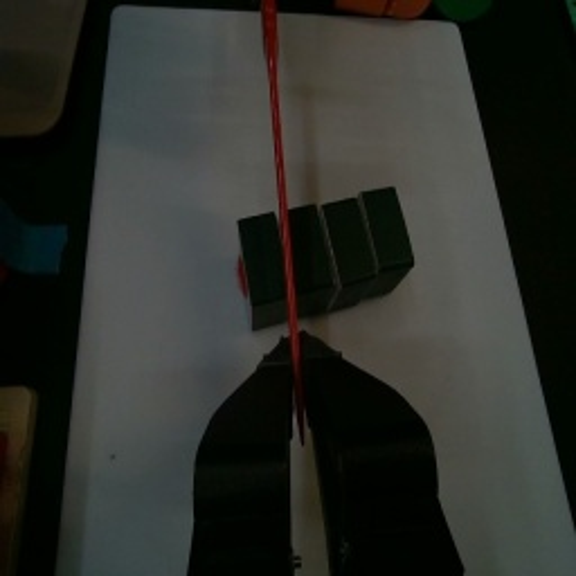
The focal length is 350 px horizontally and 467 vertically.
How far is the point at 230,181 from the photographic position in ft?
0.69

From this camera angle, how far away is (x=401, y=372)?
0.18 metres

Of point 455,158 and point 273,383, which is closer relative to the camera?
point 273,383

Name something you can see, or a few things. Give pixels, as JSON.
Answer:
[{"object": "knife", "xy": [277, 158]}]

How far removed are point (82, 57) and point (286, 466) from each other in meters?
0.26

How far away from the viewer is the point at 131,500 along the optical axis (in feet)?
0.51

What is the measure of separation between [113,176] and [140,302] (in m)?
0.07

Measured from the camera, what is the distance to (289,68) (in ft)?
0.79

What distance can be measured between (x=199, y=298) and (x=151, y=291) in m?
0.03

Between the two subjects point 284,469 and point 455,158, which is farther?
point 455,158

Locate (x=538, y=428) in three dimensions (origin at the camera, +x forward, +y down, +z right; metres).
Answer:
(0.175, 0.053, 0.127)

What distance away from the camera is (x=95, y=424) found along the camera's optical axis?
0.541 ft

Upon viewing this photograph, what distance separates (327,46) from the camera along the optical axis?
24.7 cm

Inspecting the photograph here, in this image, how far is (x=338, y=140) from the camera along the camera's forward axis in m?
0.22

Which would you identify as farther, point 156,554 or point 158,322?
point 158,322

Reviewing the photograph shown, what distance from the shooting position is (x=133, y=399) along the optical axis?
169 mm

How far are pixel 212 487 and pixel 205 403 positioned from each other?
10.4cm

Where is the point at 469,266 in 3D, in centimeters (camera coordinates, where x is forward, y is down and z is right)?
(20.1, -1.0, 10.5)
